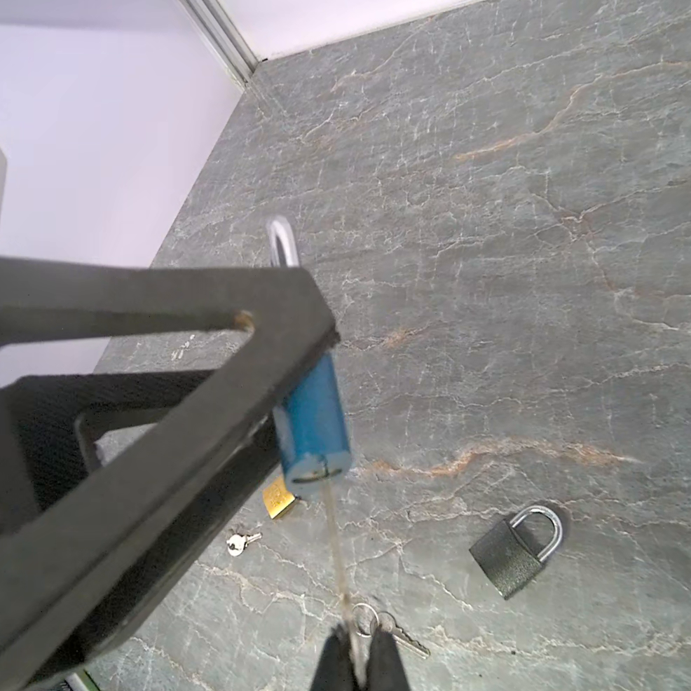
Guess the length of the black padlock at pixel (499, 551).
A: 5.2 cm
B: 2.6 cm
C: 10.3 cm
A
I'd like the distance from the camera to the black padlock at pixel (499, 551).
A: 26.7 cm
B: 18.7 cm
A
